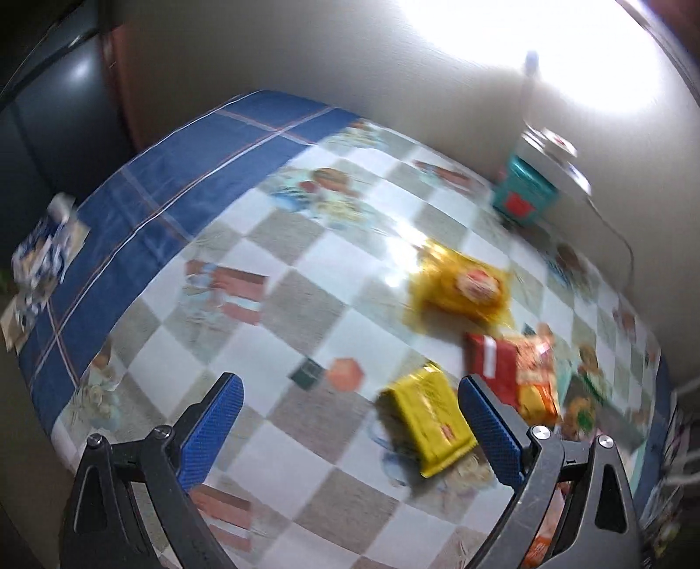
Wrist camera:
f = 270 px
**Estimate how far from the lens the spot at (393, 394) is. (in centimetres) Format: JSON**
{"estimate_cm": 20.1}

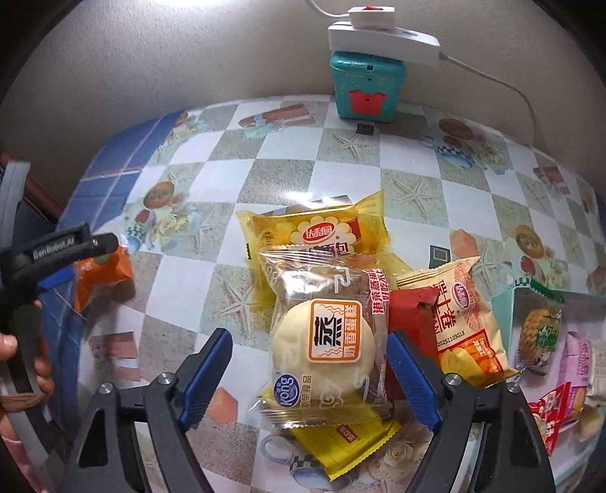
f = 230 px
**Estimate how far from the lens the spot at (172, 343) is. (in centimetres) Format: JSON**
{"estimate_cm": 17.0}

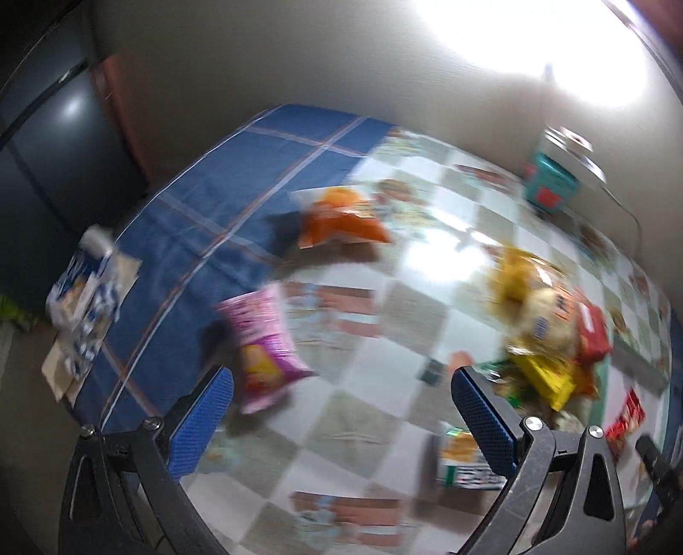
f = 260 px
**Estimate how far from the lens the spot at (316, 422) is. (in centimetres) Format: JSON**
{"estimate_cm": 20.5}

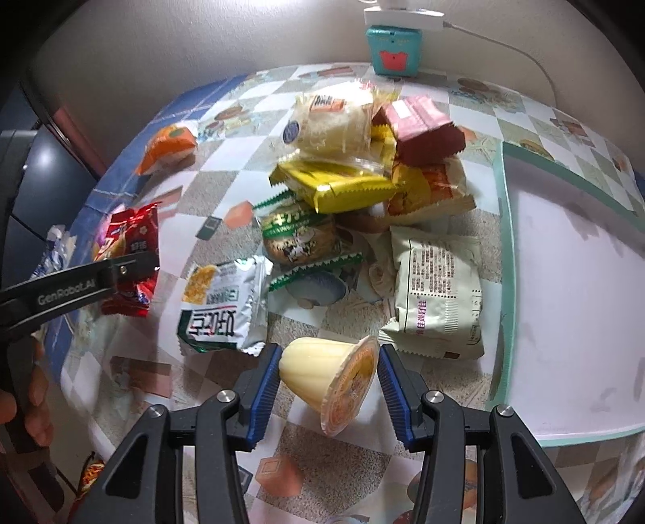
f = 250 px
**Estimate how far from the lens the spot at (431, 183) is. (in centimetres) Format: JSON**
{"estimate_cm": 13.6}

